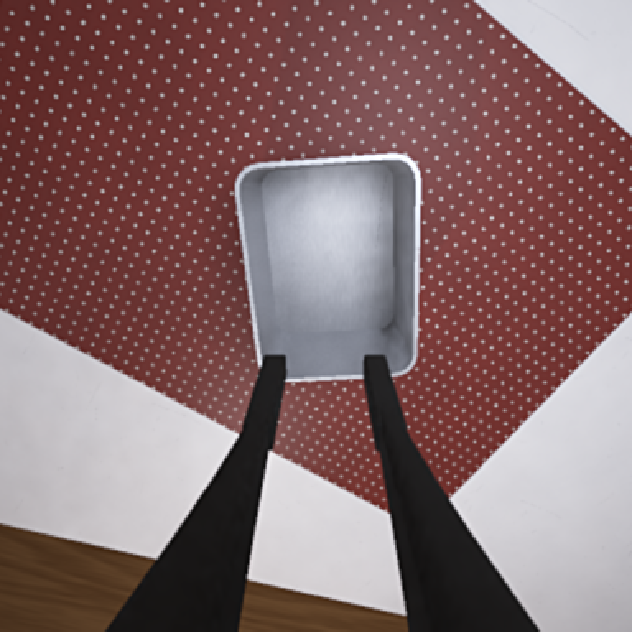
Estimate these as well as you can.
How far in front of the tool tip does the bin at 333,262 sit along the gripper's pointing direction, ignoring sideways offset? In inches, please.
About 6.4 inches, forward only.

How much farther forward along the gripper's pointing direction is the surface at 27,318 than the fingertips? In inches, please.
It's 6.5 inches.

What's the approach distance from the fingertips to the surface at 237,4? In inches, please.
6.8 inches from the fingertips.

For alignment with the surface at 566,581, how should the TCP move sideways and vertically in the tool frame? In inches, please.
9.8 inches to the right and 13.3 inches down should do it.

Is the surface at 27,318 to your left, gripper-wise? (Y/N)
Y.

